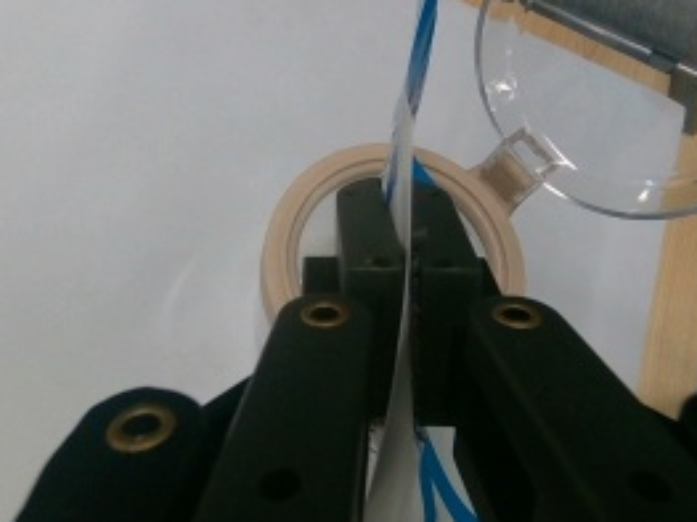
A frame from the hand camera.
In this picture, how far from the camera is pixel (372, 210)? approx. 4.3 in
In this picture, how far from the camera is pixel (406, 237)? approx. 3.7 in
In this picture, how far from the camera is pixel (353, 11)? approx. 12.1 in
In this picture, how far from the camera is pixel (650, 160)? approx. 6.0 in
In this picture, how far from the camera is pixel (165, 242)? approx. 9.9 in
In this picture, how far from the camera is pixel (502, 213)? approx. 7.1 in
